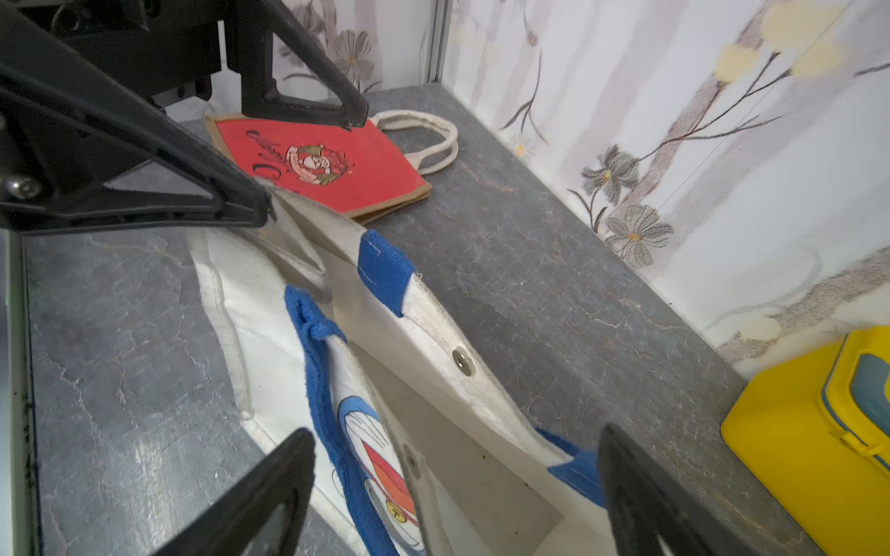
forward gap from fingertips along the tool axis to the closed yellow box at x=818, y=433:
15.0 cm
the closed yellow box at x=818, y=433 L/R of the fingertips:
right
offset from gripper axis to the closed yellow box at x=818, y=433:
right: 36.1 cm, then down: 18.6 cm
